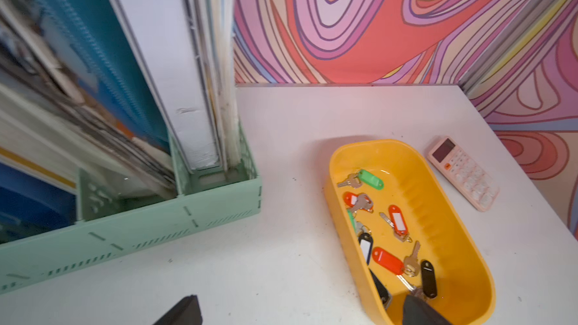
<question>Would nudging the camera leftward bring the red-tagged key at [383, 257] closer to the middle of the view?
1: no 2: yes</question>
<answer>1</answer>
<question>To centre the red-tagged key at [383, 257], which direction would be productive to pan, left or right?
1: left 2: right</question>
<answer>2</answer>
